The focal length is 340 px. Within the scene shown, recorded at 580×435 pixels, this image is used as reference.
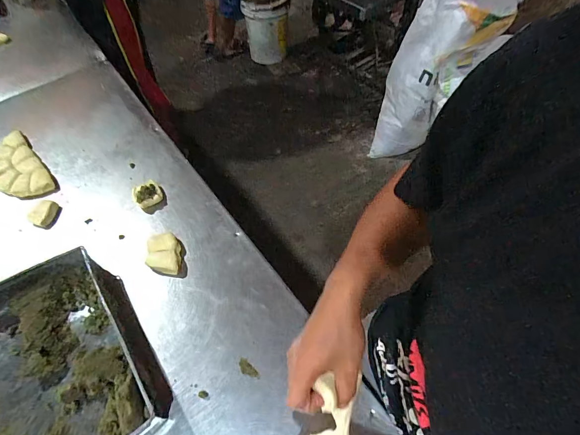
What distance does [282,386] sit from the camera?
21.50 inches

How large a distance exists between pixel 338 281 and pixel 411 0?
1608 millimetres

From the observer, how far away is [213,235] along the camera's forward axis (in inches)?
27.43

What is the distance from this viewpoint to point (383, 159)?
179.6cm

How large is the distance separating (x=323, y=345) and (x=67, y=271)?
52.1 centimetres

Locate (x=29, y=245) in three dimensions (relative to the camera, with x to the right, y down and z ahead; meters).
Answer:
(-0.551, 0.059, 0.696)

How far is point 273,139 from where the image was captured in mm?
1940

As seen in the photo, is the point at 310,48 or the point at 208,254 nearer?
the point at 208,254

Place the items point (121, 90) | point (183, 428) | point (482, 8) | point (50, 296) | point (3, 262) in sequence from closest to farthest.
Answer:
1. point (183, 428)
2. point (50, 296)
3. point (3, 262)
4. point (121, 90)
5. point (482, 8)

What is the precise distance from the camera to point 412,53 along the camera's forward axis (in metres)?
1.353

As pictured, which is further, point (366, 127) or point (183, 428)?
point (366, 127)

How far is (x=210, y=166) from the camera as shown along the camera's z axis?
1.595 meters

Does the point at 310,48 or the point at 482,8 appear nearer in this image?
the point at 482,8

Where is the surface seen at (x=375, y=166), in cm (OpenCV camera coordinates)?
(44.2, -26.3, 179.7)

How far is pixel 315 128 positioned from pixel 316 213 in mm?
550

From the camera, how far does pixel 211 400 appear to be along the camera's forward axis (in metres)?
0.531

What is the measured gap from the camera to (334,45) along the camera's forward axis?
2345mm

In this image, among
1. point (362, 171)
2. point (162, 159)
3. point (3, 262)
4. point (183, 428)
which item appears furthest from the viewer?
point (362, 171)

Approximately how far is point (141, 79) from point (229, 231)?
1.181 m

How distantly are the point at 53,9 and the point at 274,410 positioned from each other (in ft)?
5.421

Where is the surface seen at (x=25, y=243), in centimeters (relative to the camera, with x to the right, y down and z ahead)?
(-56.3, 5.5, 70.0)

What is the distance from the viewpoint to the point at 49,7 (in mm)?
1313

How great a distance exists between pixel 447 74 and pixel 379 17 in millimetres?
597
